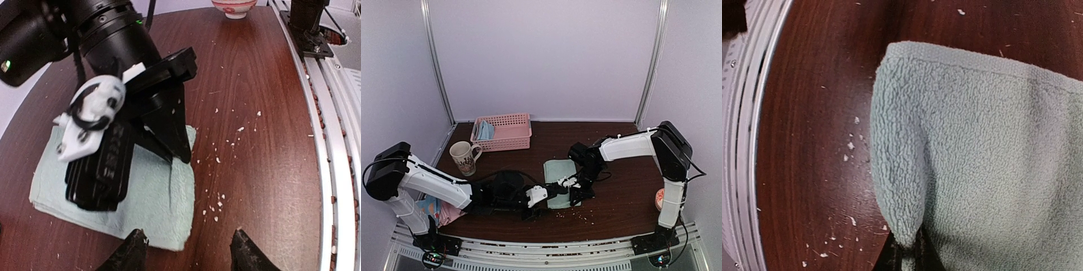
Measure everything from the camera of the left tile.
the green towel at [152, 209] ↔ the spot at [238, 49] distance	28 centimeters
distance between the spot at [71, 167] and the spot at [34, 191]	25 centimeters
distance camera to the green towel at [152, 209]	18 centimeters
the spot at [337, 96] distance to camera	20 centimeters
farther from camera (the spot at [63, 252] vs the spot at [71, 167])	the spot at [63, 252]
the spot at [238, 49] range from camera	30 centimeters
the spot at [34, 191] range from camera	23 centimeters
